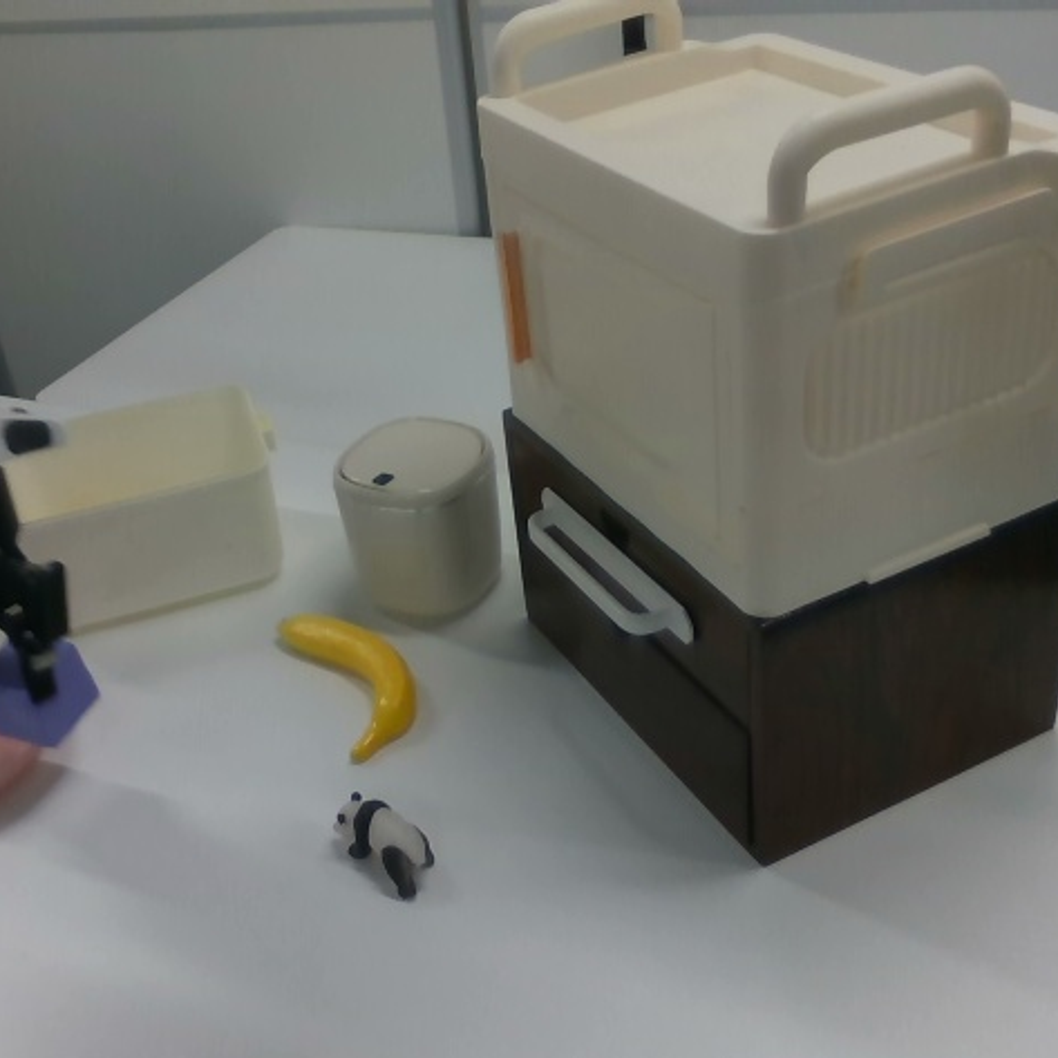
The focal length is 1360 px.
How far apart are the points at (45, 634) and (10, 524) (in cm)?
8.4
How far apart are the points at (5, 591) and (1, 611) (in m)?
0.015
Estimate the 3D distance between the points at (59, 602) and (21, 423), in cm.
13.2
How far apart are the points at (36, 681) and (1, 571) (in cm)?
8.7
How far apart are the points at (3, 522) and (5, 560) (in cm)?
2.7
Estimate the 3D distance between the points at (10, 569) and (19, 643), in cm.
5.6
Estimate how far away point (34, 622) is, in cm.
97.7
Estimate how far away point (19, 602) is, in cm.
100.0
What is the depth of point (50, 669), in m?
1.005
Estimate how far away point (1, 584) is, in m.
0.980
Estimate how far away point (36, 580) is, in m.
0.963
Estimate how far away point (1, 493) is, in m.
0.977
